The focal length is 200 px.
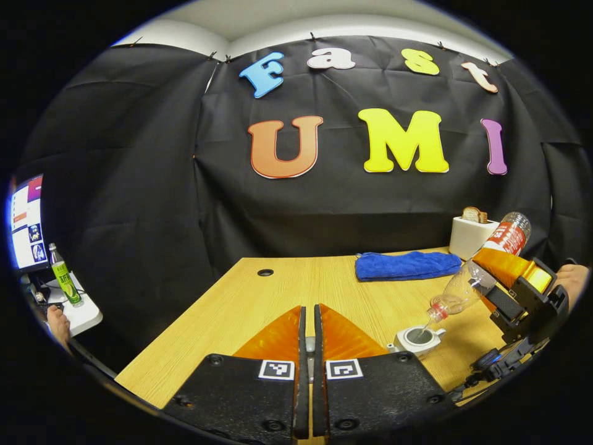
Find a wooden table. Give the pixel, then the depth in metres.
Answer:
(264, 308), 0.388 metres

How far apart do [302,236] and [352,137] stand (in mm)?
455

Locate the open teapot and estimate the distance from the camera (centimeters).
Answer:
(417, 339), 19.3 centimeters

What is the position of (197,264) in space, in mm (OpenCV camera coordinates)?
(-406, 193, 723)

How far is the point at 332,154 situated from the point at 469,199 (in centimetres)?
57.5

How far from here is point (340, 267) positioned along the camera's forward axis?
1.970ft

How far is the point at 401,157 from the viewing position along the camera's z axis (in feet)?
1.961

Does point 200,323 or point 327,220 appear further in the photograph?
point 327,220

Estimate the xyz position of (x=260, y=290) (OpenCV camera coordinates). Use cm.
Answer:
(-9.3, 19.7, 47.4)

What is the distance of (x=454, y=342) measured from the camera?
0.189 m

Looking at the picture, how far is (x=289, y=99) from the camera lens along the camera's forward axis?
0.685 m

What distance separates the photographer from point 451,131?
510mm

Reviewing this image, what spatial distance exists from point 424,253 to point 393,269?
16.5 centimetres

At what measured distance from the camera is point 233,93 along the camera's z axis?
714 mm

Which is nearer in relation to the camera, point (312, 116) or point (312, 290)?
point (312, 290)

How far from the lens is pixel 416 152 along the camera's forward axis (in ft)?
1.892

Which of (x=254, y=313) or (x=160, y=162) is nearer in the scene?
(x=254, y=313)

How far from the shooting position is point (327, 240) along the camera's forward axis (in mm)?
709

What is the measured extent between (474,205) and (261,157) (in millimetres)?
871

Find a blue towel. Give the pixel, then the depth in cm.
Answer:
(407, 264), 50.2 cm
